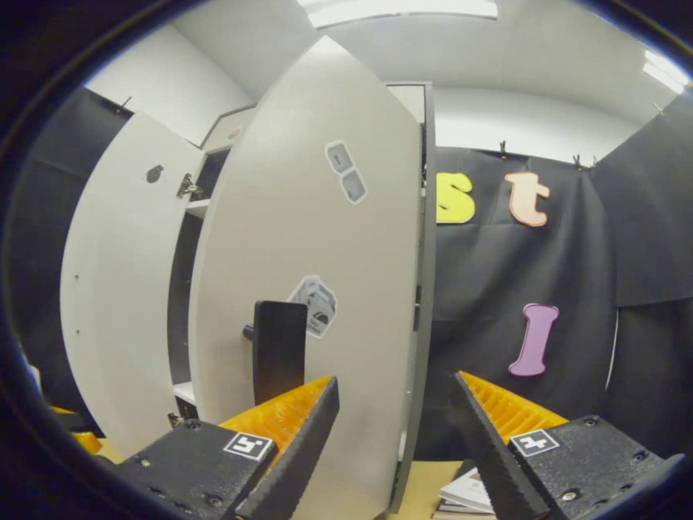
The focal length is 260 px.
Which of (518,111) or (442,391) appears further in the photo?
(518,111)

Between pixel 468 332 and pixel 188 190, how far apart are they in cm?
87.0

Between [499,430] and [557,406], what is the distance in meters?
0.941

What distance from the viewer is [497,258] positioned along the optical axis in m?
0.716

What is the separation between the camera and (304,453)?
7.5 cm

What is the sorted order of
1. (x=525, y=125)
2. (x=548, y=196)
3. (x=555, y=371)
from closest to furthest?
(x=555, y=371), (x=548, y=196), (x=525, y=125)

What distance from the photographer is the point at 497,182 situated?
2.630ft

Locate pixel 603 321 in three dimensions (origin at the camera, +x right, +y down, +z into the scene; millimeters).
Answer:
(859, 223, 517)

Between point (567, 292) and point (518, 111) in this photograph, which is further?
point (518, 111)

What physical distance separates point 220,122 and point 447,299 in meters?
0.874

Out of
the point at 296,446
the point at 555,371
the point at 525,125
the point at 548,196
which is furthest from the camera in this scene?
the point at 525,125

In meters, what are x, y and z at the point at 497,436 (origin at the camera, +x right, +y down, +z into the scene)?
(0.052, 0.073, 0.060)

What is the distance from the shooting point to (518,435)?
0.053m

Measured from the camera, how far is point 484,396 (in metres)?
0.097

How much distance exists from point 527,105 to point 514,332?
1.338 meters

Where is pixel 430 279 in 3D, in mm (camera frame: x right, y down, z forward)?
(101, 27, 298)

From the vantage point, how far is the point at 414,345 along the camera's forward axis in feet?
0.934

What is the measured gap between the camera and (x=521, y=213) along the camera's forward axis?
729mm

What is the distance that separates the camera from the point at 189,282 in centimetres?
51.4

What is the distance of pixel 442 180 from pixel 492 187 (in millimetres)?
191

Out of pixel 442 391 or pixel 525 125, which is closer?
pixel 442 391

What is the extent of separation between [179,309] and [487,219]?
935 millimetres

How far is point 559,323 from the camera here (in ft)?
1.958
